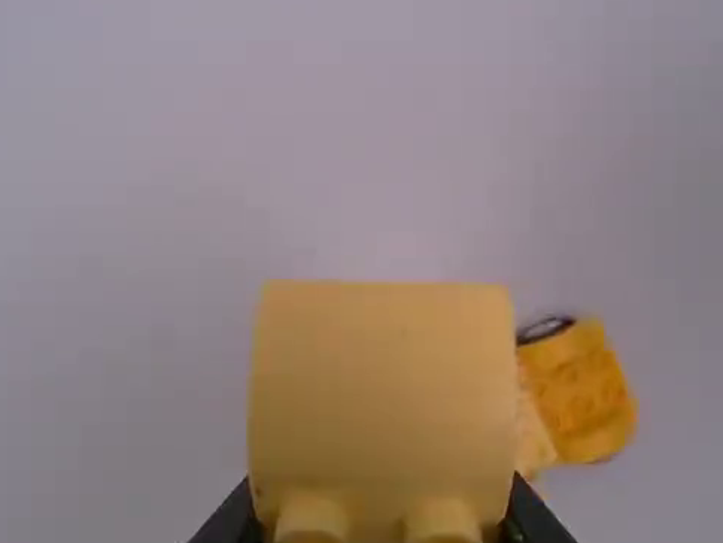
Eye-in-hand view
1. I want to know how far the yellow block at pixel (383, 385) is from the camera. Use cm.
About 7.0 centimetres
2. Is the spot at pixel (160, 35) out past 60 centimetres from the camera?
No
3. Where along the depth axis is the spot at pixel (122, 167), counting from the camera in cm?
About 26.7 centimetres
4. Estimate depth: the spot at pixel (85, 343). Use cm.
About 25.9 centimetres
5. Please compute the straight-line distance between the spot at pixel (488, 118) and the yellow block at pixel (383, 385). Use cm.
About 23.8 centimetres
